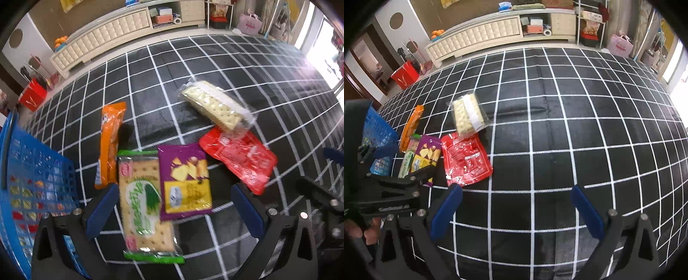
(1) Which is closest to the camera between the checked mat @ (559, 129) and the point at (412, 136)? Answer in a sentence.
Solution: Pretty sure it's the checked mat @ (559, 129).
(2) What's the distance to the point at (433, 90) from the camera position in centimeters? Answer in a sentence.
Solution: I'd estimate 26.6 cm.
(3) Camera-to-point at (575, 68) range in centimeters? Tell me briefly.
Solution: Estimated at 21.0 cm.
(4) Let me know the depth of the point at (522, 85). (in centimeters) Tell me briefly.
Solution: 20.9 cm.
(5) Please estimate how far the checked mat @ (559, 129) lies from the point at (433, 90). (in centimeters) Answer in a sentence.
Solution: It's about 31.2 cm.
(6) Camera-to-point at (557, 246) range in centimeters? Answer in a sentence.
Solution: The camera is 10.8 cm from the point at (557, 246).
